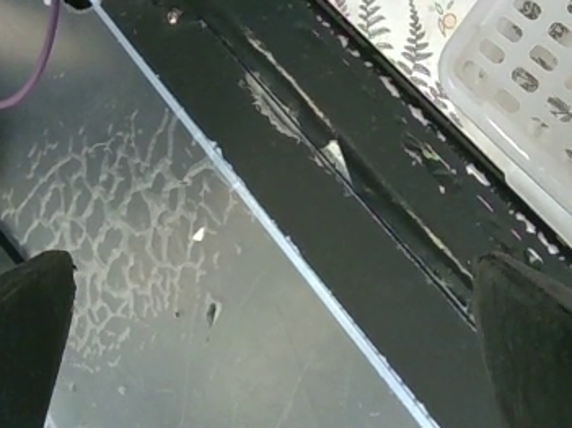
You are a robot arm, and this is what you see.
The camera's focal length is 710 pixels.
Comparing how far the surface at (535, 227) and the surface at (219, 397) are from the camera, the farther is the surface at (219, 397).
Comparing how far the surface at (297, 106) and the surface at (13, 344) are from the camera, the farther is the surface at (297, 106).
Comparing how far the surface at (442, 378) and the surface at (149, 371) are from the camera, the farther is the surface at (149, 371).
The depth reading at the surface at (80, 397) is 0.627 metres.
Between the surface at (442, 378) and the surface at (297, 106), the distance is 0.180 metres.
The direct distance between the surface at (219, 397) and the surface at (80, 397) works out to 0.181 metres.
